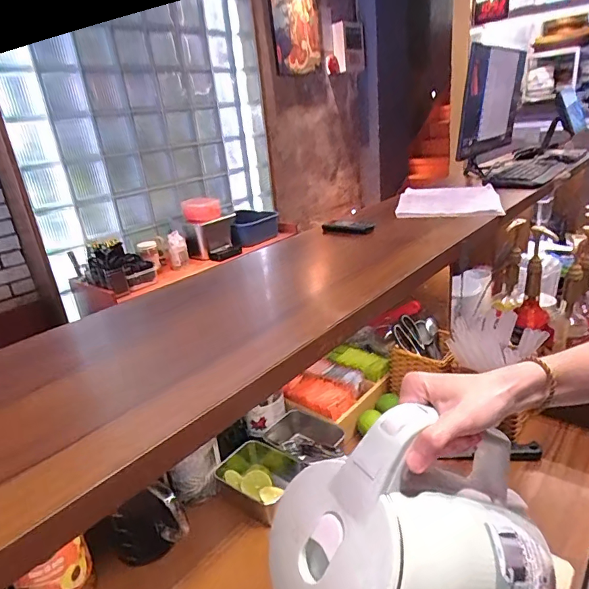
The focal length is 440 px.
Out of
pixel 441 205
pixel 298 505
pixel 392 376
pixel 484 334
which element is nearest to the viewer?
pixel 298 505

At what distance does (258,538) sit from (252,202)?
2262 mm

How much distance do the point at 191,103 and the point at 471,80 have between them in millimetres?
1541

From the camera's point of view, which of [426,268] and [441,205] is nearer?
[426,268]

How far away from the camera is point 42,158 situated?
2.04 meters

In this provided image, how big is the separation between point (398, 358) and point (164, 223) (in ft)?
5.58

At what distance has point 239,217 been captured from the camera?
2.35 meters

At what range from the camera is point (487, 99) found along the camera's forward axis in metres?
1.34

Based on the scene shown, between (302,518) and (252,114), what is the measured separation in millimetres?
2524

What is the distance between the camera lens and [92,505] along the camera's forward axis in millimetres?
364

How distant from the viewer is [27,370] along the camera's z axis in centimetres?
53.1

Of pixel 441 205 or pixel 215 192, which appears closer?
pixel 441 205

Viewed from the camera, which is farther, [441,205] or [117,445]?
[441,205]

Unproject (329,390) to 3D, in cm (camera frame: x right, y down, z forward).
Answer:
(7.0, 18.8, 86.6)

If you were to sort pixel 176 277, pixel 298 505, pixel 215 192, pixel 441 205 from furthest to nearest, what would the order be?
pixel 215 192
pixel 176 277
pixel 441 205
pixel 298 505

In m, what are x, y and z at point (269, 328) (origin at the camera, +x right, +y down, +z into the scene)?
(-0.034, 0.047, 0.607)

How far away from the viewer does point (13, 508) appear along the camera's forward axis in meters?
0.35

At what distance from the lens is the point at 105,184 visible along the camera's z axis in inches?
83.88

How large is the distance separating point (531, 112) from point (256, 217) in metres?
1.61

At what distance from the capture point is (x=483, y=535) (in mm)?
381

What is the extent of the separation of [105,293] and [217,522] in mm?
1420

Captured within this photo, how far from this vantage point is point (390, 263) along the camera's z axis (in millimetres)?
745

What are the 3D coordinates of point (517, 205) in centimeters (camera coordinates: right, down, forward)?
(55.4, -22.2, 109.6)
